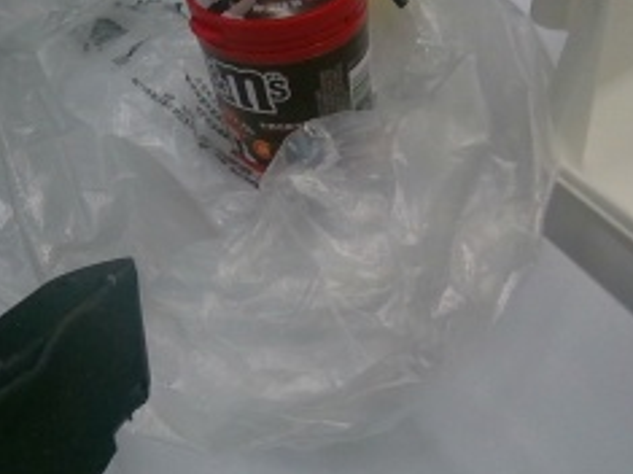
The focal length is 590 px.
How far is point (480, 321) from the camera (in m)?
0.171
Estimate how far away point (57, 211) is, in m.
0.187
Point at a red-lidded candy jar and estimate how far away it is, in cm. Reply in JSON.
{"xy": [278, 36], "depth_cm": 19.2}
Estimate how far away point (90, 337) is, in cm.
7.2
